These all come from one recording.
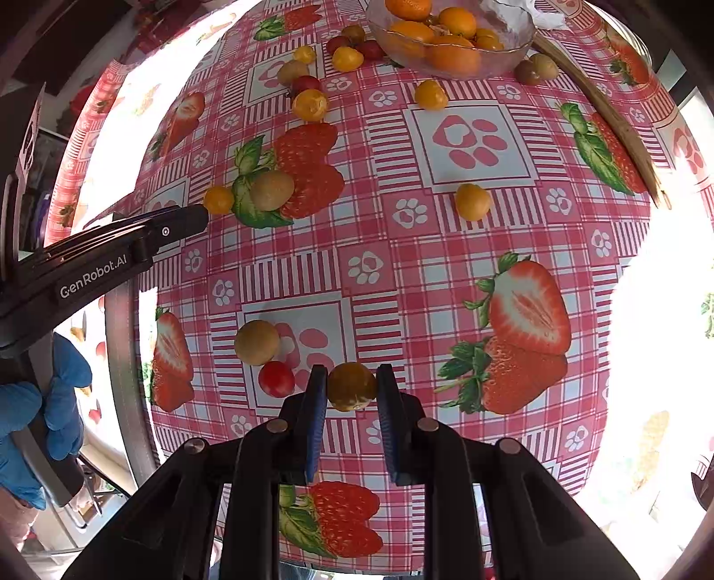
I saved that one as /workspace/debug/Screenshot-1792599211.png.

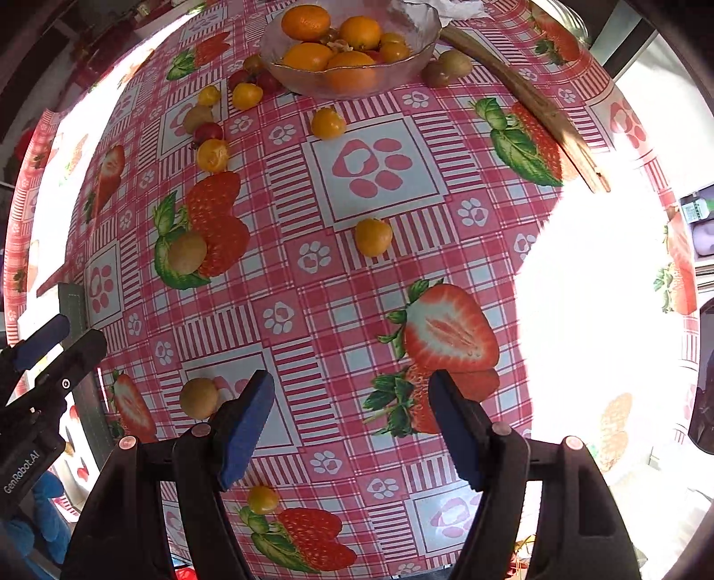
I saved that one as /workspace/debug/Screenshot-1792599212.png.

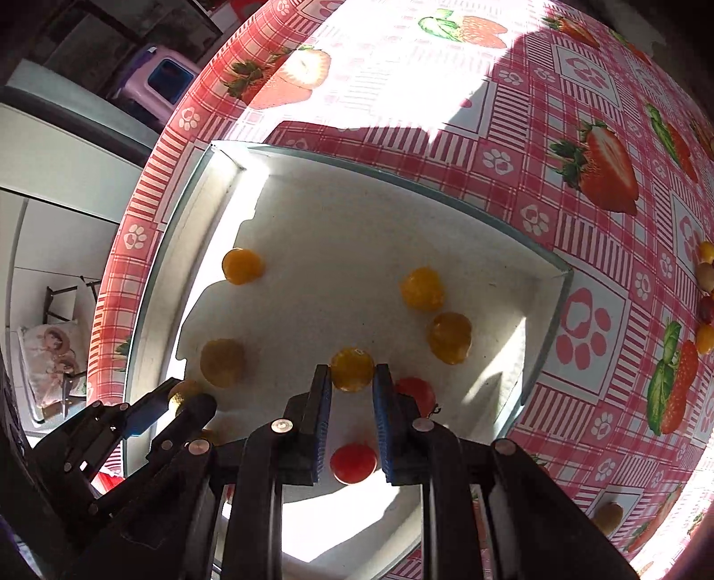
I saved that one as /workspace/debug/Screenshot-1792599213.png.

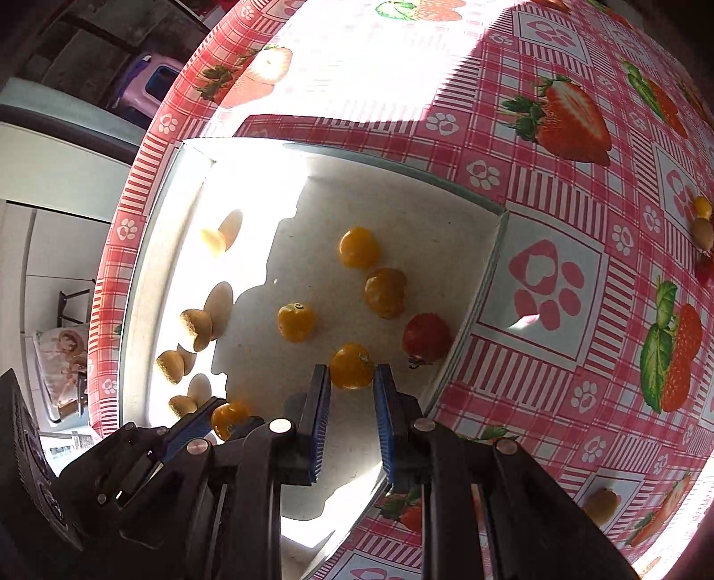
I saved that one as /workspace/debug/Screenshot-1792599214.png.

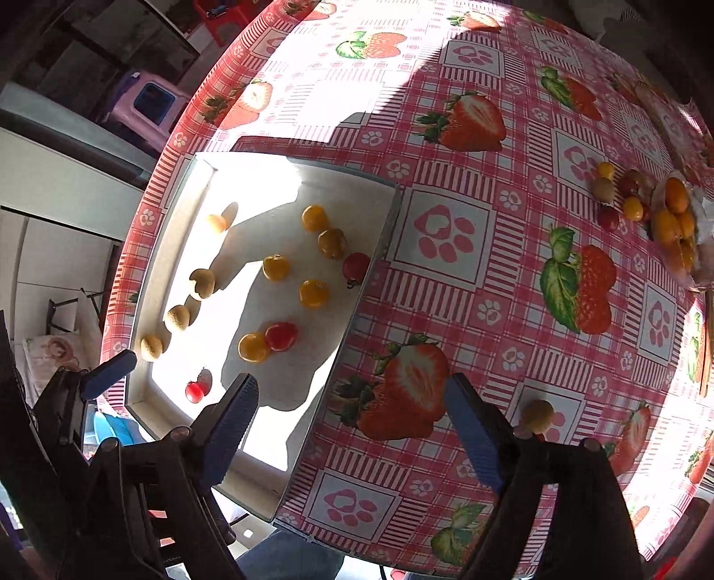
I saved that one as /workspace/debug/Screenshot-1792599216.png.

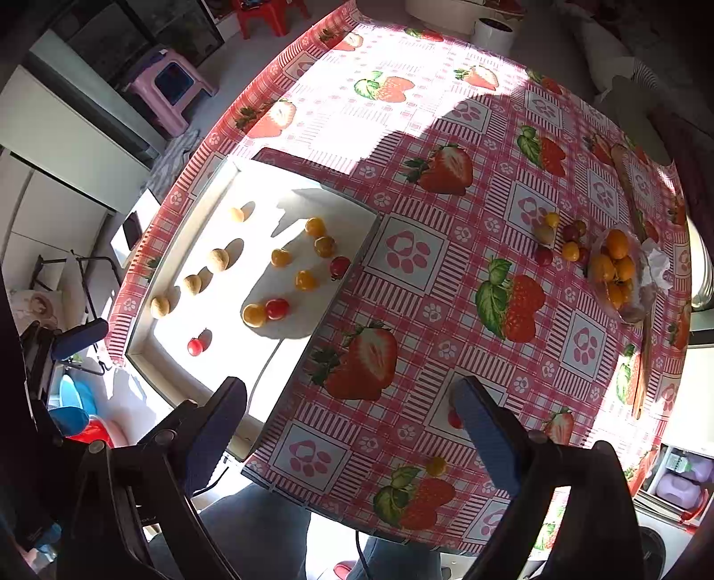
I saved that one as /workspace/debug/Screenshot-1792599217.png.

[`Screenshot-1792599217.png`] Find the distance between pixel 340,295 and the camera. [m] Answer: 0.278 m
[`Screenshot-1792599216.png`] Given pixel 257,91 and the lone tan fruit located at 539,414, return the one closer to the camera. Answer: the lone tan fruit located at 539,414
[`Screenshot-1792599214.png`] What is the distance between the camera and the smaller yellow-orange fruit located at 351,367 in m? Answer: 0.121 m
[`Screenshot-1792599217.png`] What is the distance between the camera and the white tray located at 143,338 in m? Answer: 0.283 m
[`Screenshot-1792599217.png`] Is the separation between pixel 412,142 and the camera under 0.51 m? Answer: yes
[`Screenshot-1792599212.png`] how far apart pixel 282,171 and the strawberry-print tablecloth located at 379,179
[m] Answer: 0.062 m
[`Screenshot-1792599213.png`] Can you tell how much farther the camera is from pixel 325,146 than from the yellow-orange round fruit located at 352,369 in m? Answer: 0.037 m
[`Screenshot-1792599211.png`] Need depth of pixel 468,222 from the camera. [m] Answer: 0.138 m
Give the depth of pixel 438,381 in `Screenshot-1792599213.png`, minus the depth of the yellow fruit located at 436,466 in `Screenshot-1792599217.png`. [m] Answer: -0.103 m
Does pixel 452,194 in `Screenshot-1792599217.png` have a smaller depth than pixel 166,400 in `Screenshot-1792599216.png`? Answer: no
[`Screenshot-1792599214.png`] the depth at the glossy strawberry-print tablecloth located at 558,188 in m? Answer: 0.109 m
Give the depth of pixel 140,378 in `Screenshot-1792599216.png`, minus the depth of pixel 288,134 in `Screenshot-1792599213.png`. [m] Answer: 0.072 m
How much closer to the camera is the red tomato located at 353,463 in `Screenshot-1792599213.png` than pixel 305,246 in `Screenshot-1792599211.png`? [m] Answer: 0.039 m
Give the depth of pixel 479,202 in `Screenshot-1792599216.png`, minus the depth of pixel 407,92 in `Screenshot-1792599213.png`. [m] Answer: 0.044 m
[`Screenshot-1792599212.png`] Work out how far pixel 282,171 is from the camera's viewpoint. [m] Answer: 0.157 m
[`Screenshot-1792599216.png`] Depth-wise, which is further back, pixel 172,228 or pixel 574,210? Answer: pixel 172,228
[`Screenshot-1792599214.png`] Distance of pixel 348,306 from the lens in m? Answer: 0.140 m
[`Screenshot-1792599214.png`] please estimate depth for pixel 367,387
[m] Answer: 0.135 m
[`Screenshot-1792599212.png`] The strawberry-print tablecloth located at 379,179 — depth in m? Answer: 0.151 m
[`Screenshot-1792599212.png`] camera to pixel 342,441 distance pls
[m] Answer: 0.149 m
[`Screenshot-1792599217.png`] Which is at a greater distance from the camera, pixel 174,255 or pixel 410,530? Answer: pixel 174,255
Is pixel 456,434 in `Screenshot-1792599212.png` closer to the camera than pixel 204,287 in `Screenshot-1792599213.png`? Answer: yes
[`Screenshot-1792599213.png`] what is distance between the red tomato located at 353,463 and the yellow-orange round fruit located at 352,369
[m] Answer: 0.051 m
